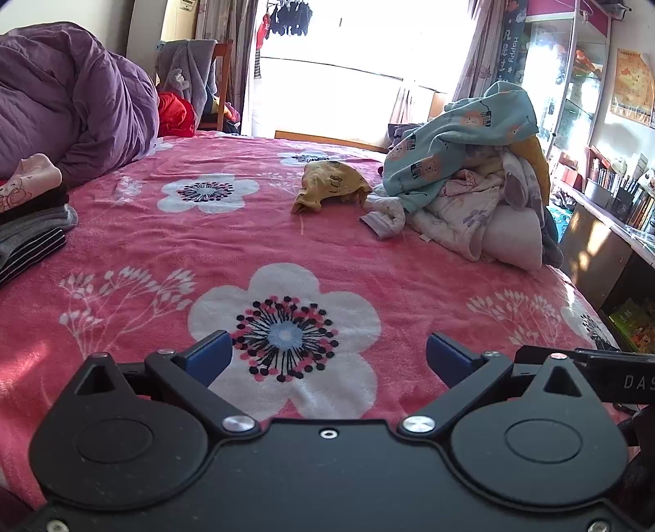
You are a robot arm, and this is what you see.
Q1. How far into the scene is the surface at (x=563, y=113), counting from the camera? Tell me briefly.
A1. Maybe 1.30 m.

Q2. What's the distance from my viewpoint to the surface at (x=265, y=127)? Tell me briefly.
A2. Roughly 3.05 m.

Q3. Which one is less deep in the scene, the surface at (x=442, y=196) or the surface at (x=446, y=77)? Tell me briefly.
A3. The surface at (x=442, y=196) is in front.

Q4. Report the depth value at the surface at (x=277, y=14). Tell me briefly.
A4. I'd say 1.91 m.

